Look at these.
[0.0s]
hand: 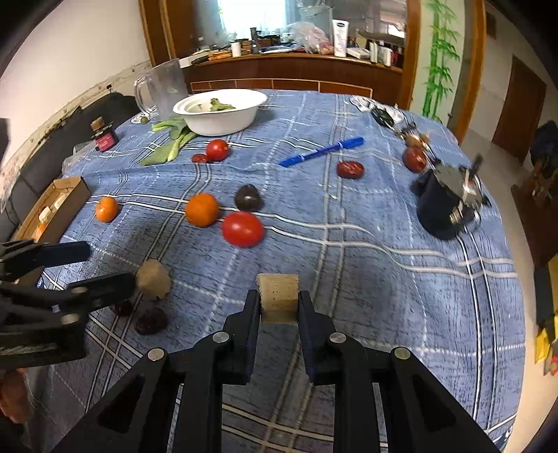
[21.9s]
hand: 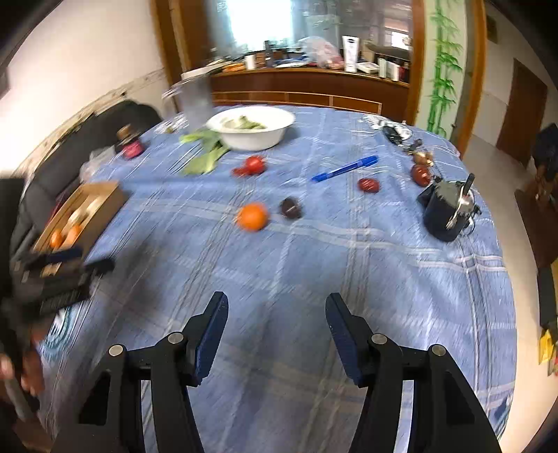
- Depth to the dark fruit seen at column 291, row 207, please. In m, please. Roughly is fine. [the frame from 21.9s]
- Approximately 0.24m
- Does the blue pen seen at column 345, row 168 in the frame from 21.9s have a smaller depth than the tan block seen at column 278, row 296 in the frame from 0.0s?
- No
